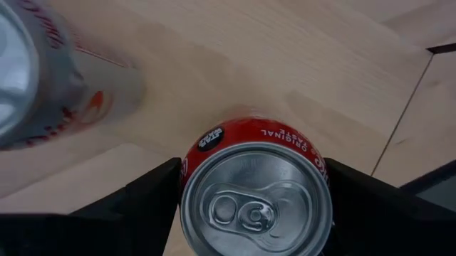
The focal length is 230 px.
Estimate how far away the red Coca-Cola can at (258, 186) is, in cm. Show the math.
Real span ~ 5.1 cm
Opposite edges: (182, 186), (328, 186)
Span in pixels = 328 - 182 = 146 px
Distance from the camera = focal length * real span / span in pixels = 230 * 5.1 / 146 = 8.0 cm
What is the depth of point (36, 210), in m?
0.222
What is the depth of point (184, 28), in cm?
19.3
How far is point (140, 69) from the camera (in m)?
0.193
